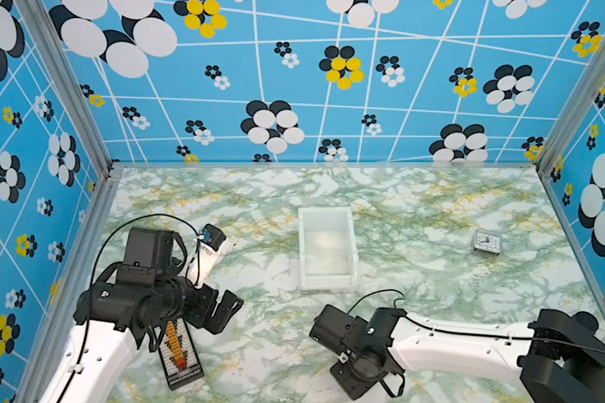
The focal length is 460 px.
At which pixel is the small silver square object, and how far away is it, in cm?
(487, 241), 104.2 cm
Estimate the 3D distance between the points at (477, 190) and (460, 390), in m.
0.52
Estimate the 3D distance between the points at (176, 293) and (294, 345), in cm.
34.6
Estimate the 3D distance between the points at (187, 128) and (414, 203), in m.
0.61
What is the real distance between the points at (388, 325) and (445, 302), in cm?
39.6
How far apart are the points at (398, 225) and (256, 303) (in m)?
0.39
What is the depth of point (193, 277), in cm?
70.6
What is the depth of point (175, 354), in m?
0.89
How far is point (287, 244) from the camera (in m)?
1.07
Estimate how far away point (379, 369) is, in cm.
62.2
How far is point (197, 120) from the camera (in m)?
1.17
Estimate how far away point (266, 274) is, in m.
1.02
